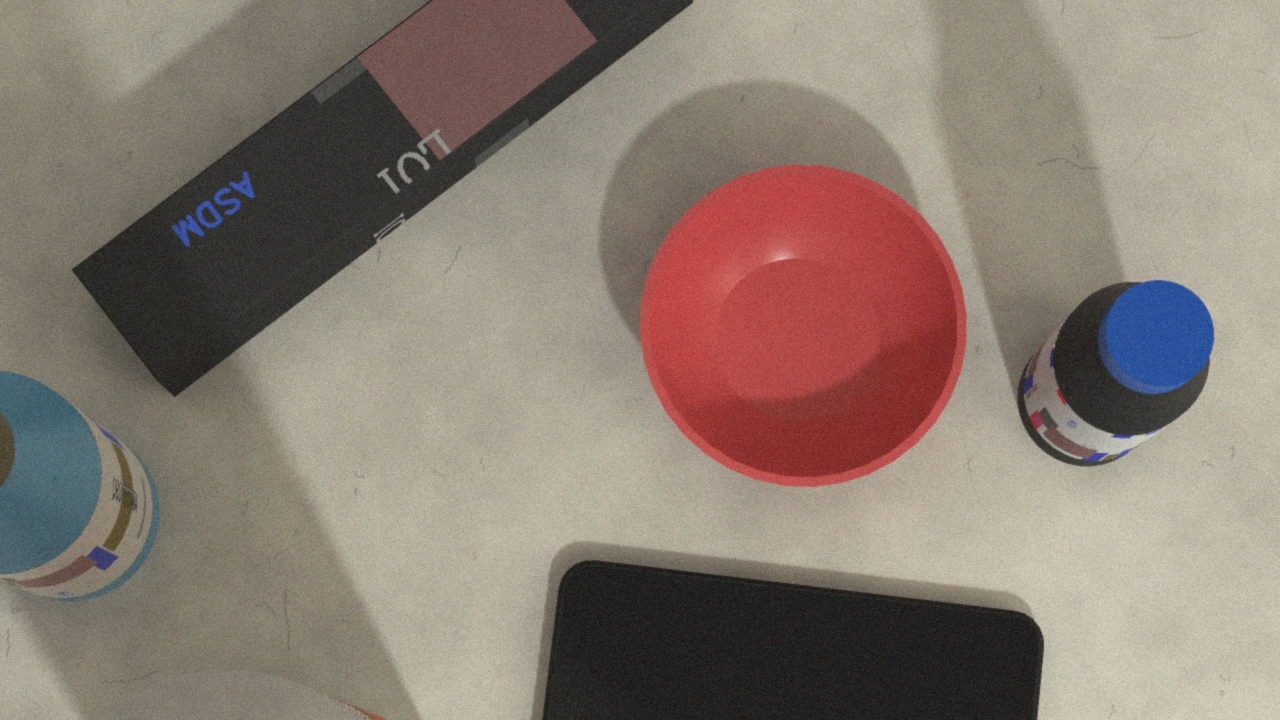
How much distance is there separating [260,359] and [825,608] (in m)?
0.197

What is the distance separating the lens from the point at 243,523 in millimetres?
874

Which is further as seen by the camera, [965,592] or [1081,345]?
[965,592]

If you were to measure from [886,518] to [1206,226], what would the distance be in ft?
0.465

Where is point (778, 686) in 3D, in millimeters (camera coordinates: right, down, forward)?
(43, 102, 859)

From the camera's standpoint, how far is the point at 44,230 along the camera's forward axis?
889 mm

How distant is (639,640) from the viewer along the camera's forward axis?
0.861 meters

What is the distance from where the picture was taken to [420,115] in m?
0.857

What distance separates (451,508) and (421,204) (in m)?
0.098

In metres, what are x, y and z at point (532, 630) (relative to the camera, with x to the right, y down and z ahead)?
(-0.034, 0.085, 0.869)

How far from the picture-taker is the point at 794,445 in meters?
0.869

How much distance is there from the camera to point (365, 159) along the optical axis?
855 mm

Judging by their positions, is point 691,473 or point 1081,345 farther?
point 691,473

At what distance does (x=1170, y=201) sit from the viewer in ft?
2.932

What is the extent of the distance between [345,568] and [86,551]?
10.4 cm

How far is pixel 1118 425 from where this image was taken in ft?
2.606

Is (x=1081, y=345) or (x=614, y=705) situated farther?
(x=614, y=705)
